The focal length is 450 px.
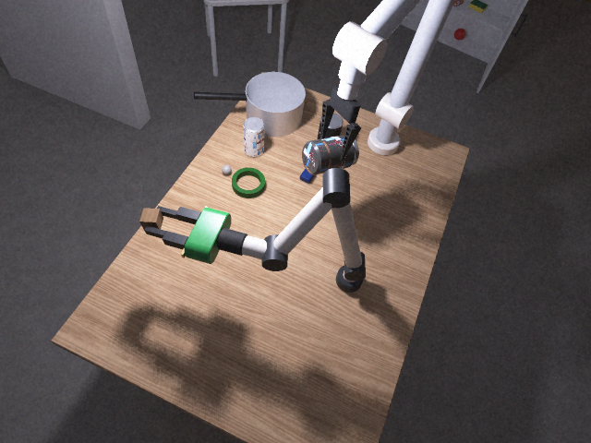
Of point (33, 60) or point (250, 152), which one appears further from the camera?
point (33, 60)

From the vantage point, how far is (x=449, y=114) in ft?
8.559

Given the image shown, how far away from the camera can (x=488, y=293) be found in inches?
78.39

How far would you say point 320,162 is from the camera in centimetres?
113.3

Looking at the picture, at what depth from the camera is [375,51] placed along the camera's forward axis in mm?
960

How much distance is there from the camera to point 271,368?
43.95 inches

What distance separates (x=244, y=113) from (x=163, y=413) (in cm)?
110.8

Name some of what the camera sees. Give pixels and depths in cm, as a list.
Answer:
- pot [271, 99]: 163.9 cm
- can [254, 137]: 140.4 cm
- cube [151, 218]: 101.7 cm

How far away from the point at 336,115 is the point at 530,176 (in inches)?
57.21

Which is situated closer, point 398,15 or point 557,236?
point 398,15

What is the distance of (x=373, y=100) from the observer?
2625 millimetres

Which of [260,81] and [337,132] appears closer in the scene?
[337,132]

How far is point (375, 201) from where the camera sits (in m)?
1.427

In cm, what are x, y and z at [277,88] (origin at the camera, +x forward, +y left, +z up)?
(160.8, 6.4, 47.5)

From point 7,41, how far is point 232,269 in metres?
1.895

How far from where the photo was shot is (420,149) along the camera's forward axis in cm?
156.9

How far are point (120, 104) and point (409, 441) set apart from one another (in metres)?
1.981

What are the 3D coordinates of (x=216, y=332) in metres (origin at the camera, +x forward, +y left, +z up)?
(1.154, 0.202, -0.284)
